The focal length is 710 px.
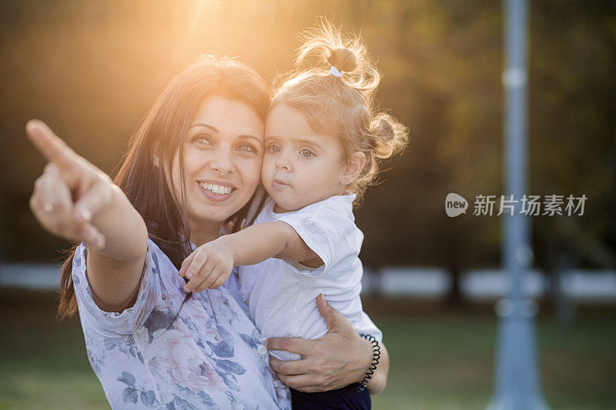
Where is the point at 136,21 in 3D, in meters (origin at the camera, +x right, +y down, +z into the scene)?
(-2.61, -2.79, 10.89)

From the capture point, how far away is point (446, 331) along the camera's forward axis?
56.0 ft

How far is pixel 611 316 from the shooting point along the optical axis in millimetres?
19828

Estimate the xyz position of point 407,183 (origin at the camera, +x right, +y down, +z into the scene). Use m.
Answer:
(2.54, -0.55, 18.17)

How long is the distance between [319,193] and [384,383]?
0.92 meters

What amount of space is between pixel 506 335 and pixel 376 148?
19.9 ft

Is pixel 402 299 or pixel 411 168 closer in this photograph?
pixel 411 168

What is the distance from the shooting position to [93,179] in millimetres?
1375

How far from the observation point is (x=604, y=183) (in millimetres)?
14945

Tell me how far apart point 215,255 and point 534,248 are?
63.0 ft

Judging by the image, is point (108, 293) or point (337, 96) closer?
point (108, 293)

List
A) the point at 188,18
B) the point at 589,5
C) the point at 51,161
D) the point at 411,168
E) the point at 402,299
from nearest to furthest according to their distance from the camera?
the point at 51,161, the point at 188,18, the point at 589,5, the point at 411,168, the point at 402,299

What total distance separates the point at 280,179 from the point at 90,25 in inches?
408

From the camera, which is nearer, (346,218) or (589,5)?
(346,218)

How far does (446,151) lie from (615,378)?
5757 mm

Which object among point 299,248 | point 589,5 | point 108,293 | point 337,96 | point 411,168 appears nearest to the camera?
point 108,293

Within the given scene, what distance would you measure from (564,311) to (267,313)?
58.5ft

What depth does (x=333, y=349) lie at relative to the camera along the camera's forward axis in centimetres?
250

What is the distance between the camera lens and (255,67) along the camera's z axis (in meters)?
9.57

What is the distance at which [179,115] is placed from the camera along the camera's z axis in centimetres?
229

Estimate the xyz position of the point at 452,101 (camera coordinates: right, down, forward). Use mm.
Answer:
(3082, -2219, 15258)

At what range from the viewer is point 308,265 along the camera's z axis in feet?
7.65

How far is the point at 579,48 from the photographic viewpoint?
45.8 ft
